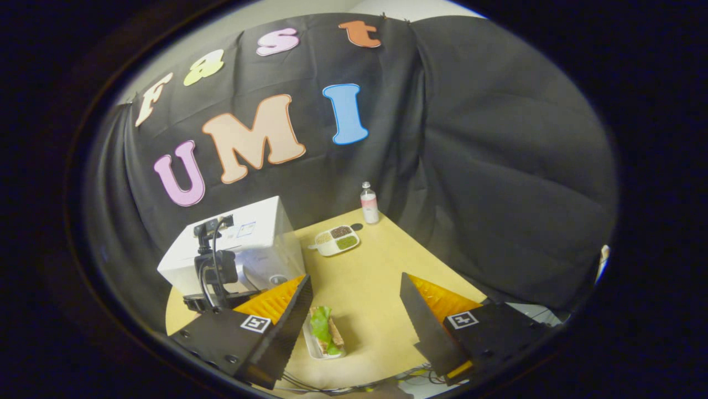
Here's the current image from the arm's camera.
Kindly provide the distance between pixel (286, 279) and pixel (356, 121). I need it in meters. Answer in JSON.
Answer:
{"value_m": 0.669}
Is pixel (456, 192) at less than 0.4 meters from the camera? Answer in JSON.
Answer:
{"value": false}
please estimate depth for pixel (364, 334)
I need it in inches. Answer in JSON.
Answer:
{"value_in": 11.6}
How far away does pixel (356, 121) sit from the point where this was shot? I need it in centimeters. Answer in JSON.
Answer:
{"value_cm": 64.9}
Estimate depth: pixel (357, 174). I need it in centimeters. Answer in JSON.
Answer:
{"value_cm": 76.4}
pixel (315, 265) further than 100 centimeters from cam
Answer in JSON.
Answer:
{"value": false}
